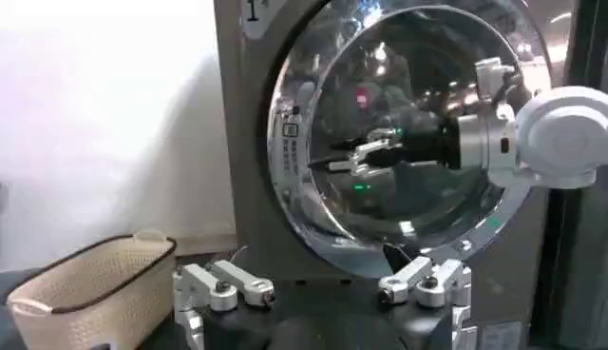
[request] Tell which is farther away: the point at [499, 82] or the point at [78, 181].
[reply] The point at [78, 181] lies farther out.
[request] what depth is the point at [255, 196] at
(in cm)
[reply] I'd say 57.2 centimeters.
[request] Guess how far the point at [538, 225] is from the lens. (in cm)
[reply] I'd say 66.7 centimeters.
[request] Could you work out the distance between the point at [558, 264] and the point at [78, 181]? (in cm)
[reply] Around 161.9 centimeters.
[request] How far back from the lens is the point at [506, 123]? (in cm)
[reply] That's 35.2 centimeters.
[request] camera-to-point at [558, 264] minus camera-to-point at [237, 216]? (in cm)
[reply] The point at [558, 264] is farther by 18.4 centimeters.
